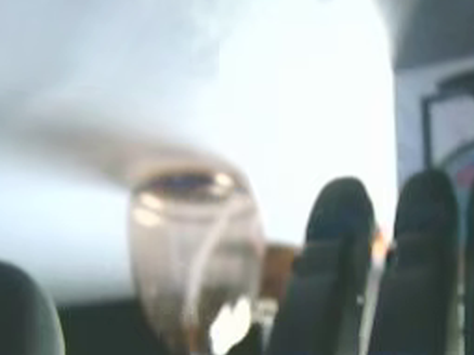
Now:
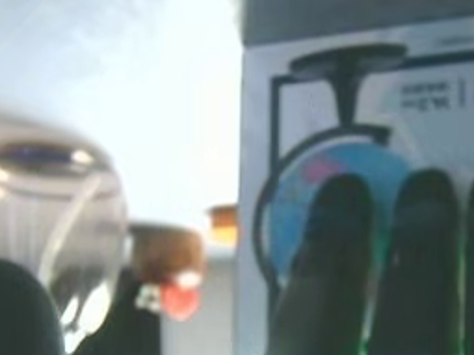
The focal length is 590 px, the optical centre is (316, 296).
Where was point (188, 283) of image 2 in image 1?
hidden
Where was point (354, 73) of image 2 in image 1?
out of view
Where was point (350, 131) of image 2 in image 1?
out of view
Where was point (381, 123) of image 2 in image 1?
out of view
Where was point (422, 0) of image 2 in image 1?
out of view
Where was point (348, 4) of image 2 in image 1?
out of view
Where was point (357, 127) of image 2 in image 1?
out of view
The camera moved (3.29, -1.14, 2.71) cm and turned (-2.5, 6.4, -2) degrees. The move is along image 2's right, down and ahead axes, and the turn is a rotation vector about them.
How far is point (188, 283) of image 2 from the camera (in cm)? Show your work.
Same point in image 1: hidden, so can't triangulate
Estimated depth ≈ 50.5 cm
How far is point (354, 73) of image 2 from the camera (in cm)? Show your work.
Same point in image 1: out of view, so can't triangulate
Estimated depth ≈ 18.8 cm
